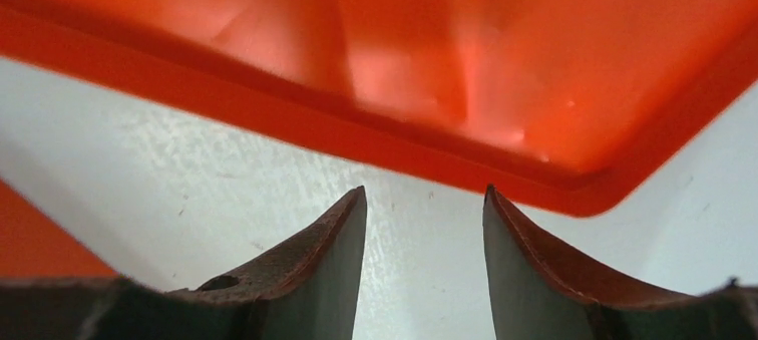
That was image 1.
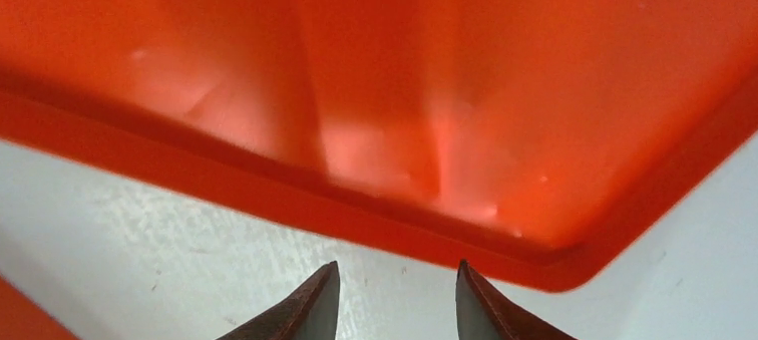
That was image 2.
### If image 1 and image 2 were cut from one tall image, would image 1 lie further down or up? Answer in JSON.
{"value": "down"}

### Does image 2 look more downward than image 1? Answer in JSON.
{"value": "no"}

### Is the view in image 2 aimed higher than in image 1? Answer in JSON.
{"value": "yes"}

